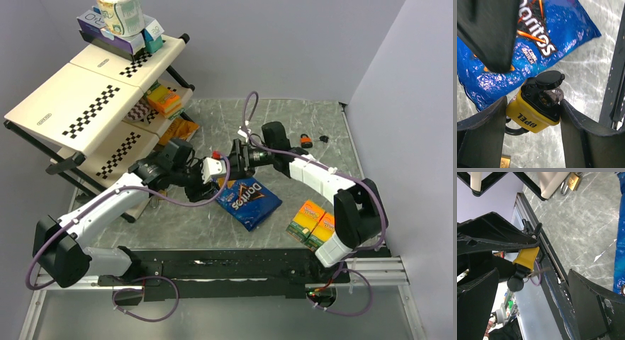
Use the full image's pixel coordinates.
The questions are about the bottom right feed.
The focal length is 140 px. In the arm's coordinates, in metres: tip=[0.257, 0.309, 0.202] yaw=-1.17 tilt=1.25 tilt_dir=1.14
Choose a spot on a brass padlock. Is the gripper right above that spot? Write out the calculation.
Brass padlock: pixel (573, 179)
Where the gripper would land: (623, 262)
Offset right in the image ≈ -0.140 m
Offset up in the image ≈ 0.183 m
Image right, in the arm's axes = (cos(yaw), sin(yaw)) = (cos(-1.17), sin(-1.17)) = (0.390, -0.921)
Image up, in the arm's axes = (-sin(yaw), cos(yaw)) = (0.921, 0.390)
Move = offset right * image right + offset up * image up = -0.140 * (0.390, -0.921) + 0.183 * (0.921, 0.390) = (0.114, 0.200) m
Target = tip + move = (0.257, 0.309) + (0.114, 0.200) = (0.371, 0.509) m
Distance to move = sqrt(0.114^2 + 0.200^2) = 0.230 m
Lined up (within 0.02 m)? 0.230 >= 0.02, so no
